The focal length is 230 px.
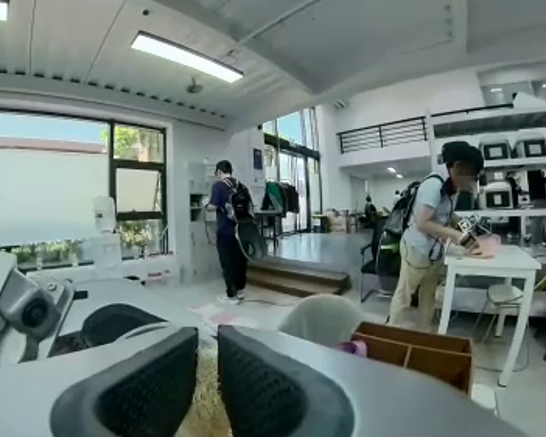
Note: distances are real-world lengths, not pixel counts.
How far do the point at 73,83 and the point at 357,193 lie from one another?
5.824 metres

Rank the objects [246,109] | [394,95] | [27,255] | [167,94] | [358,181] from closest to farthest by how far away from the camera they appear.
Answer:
[27,255], [167,94], [246,109], [394,95], [358,181]

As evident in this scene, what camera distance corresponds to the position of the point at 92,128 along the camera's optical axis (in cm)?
262.1

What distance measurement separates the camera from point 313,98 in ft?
10.495

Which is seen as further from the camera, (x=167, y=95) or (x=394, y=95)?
(x=394, y=95)

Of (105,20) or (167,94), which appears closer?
(105,20)

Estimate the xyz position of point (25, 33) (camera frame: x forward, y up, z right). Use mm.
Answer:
(1015, 1764, -2127)

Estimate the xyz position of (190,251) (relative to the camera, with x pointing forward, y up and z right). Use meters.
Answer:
(3.196, -0.479, -1.161)

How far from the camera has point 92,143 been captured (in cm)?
264.7

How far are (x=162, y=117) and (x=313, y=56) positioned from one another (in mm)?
2410

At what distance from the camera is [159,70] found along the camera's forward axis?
236.9cm

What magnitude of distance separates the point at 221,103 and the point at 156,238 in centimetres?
256.8

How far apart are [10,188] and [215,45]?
3094mm

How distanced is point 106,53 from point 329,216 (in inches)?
198.22

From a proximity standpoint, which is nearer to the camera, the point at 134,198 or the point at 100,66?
the point at 100,66

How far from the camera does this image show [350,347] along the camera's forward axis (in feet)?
1.017

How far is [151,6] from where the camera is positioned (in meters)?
1.254

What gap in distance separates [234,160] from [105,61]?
9.359 feet

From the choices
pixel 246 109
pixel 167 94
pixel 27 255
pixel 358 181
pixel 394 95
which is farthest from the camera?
pixel 358 181

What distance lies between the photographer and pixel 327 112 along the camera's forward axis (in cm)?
507.6

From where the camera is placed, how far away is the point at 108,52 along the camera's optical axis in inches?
69.05

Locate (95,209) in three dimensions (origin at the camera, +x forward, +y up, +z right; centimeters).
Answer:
(236.3, 10.9, -216.7)

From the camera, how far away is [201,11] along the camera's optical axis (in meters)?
1.540
